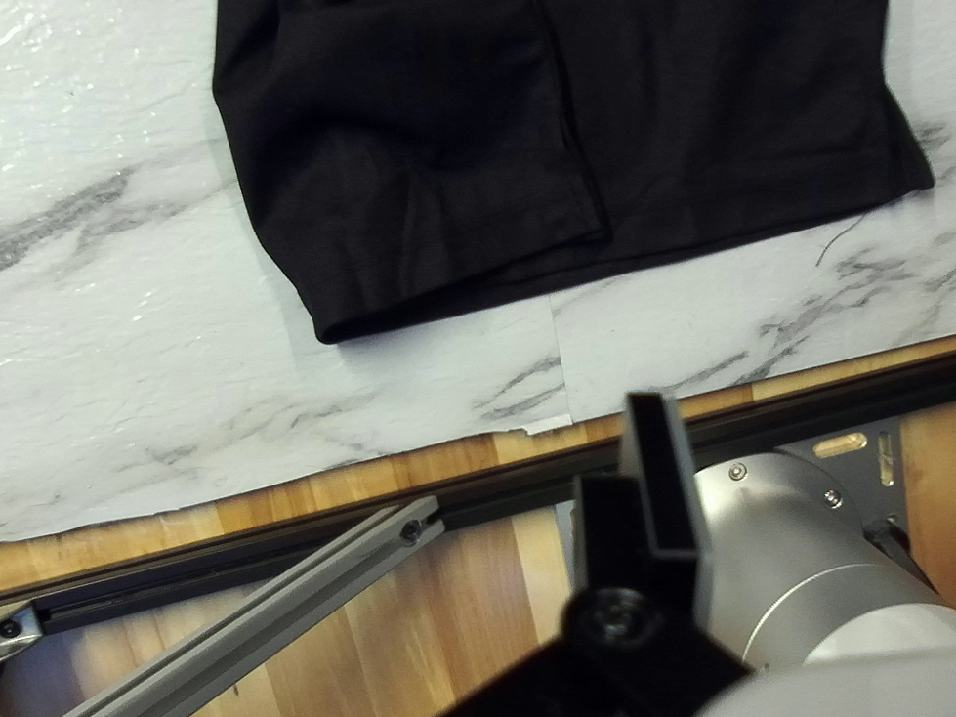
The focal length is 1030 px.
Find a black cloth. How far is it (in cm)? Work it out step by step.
Pixel: (553, 94)
Opposite edges: (224, 121), (883, 23)
Size in pixels = √((883 - 224)² + (121 - 23)²) = 666 px
Physical size ≈ 29.9 cm
Depth = focal length · physical size / size in pixels = 1030 · 29.9 / 666 = 46.2 cm
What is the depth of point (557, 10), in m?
0.448
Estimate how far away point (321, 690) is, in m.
0.525
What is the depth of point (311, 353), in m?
0.471
